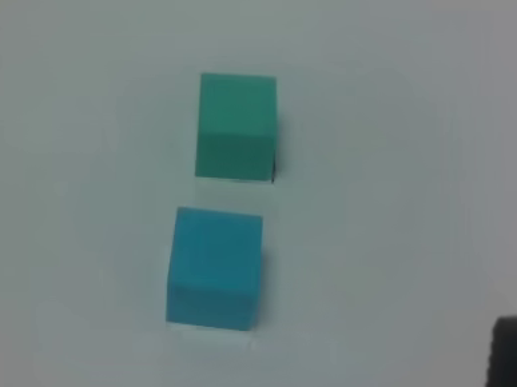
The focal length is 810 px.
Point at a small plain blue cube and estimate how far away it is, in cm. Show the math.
Position in the image: (215, 263)
Edges: (209, 325), (222, 213)
Size in the image = √((222 - 209)² + (325 - 213)²) = 113 px
True size ≈ 5.2 cm
Distance = focal length × true size / size in the image = 810 × 5.2 / 113 = 37.3 cm
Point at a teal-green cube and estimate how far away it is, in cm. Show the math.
Position in the image: (235, 150)
Edges: (234, 179), (241, 75)
Size in the image = √((241 - 234)² + (179 - 75)²) = 104 px
True size ≈ 5.5 cm
Distance = focal length × true size / size in the image = 810 × 5.5 / 104 = 42.8 cm
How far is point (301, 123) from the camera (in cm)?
46.0
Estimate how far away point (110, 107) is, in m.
0.46
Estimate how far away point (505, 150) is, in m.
0.45
